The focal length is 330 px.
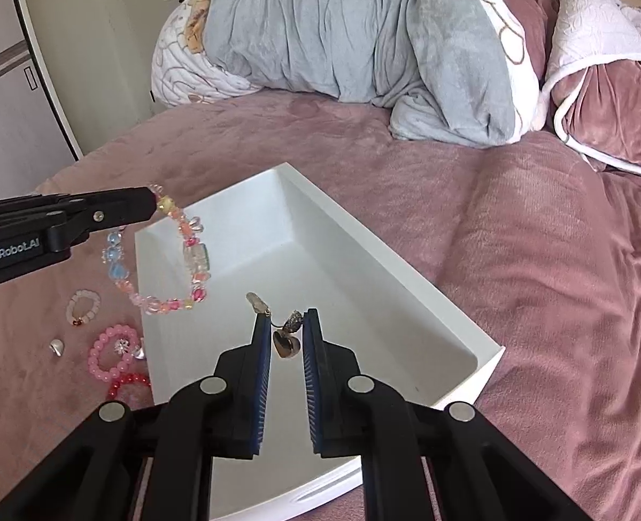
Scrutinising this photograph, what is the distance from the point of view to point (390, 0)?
537 millimetres

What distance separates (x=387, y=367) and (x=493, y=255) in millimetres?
164

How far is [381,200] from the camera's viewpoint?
43.3 cm

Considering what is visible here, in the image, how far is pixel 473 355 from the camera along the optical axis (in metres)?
0.159

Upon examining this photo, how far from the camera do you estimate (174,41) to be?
2.394ft

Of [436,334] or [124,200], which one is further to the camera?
[436,334]

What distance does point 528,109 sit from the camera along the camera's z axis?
0.434 m

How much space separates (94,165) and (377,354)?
0.740 m

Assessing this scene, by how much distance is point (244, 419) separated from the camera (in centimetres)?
6.9

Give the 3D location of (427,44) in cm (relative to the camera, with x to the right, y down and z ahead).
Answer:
(19.6, -36.6, 45.8)

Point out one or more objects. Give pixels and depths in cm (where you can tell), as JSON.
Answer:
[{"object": "pink bed cover", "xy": [582, 311]}, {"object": "pink bead bracelet", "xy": [114, 351]}, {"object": "red bead bracelet", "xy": [130, 380]}, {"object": "white bead bracelet", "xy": [83, 306]}, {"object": "white tray", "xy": [395, 267], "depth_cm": 21.6}, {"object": "dark heart-shaped charm", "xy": [286, 344], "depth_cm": 13.0}]

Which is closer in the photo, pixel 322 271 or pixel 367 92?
pixel 322 271

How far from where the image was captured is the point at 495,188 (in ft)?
1.267

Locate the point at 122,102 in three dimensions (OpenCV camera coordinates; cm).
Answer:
(-153.9, -122.7, 201.9)

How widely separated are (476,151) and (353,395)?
1.772 feet

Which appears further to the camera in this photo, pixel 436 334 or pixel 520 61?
pixel 520 61

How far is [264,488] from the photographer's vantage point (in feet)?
0.688

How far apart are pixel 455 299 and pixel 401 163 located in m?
0.277
